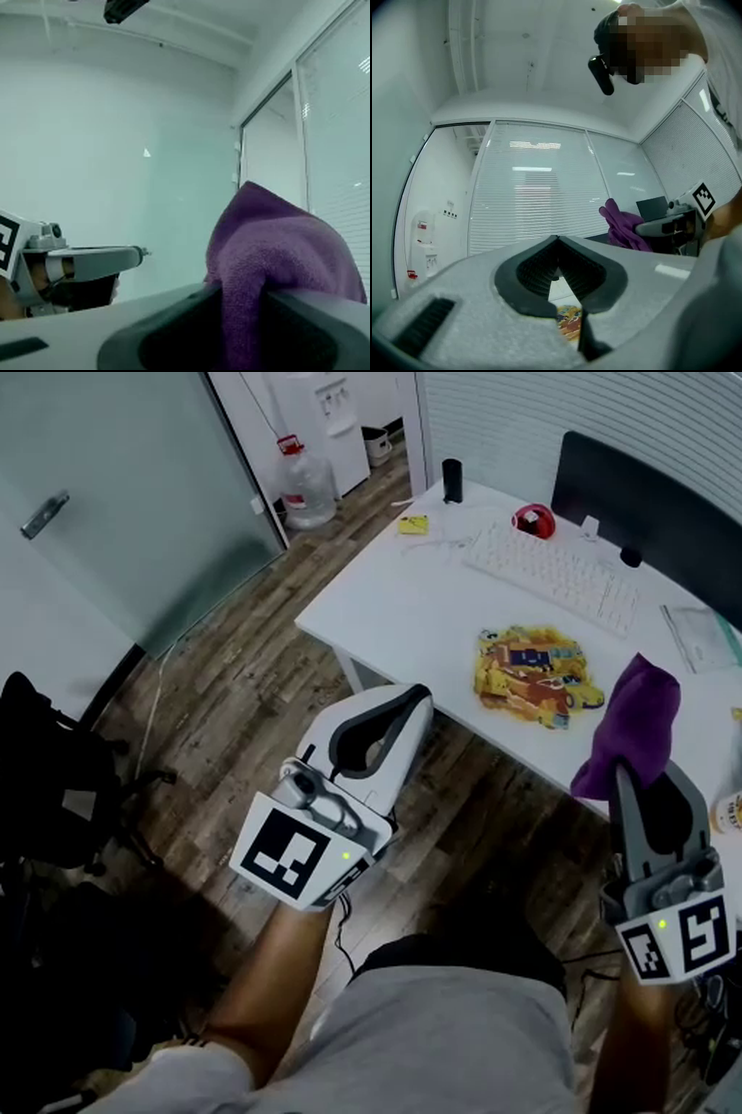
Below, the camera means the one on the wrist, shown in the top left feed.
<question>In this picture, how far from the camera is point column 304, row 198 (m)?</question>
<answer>I'd say 0.927 metres.</answer>
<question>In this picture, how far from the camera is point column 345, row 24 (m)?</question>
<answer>I'd say 0.770 metres.</answer>
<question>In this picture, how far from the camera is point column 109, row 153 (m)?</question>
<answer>I'd say 1.920 metres.</answer>
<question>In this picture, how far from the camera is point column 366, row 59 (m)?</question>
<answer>I'd say 0.629 metres.</answer>
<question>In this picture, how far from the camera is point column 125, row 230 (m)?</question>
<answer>I'd say 1.740 metres.</answer>
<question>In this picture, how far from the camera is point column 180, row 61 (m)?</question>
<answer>I'd say 2.402 metres.</answer>
